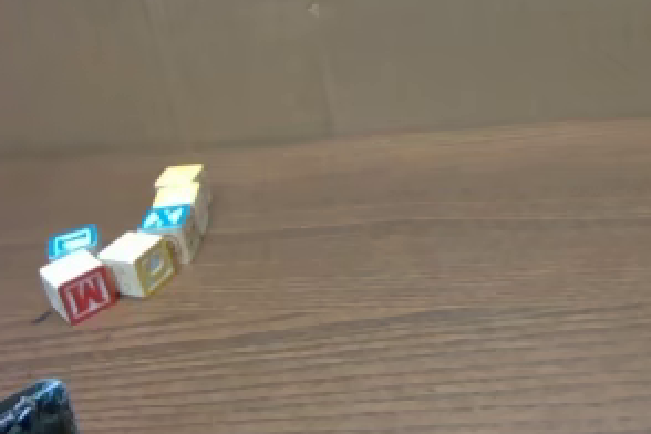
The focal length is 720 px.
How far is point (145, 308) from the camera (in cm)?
44.7
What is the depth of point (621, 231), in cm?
45.8
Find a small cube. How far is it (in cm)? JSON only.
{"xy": [78, 282], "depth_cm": 43.7}
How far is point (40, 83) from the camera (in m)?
0.67
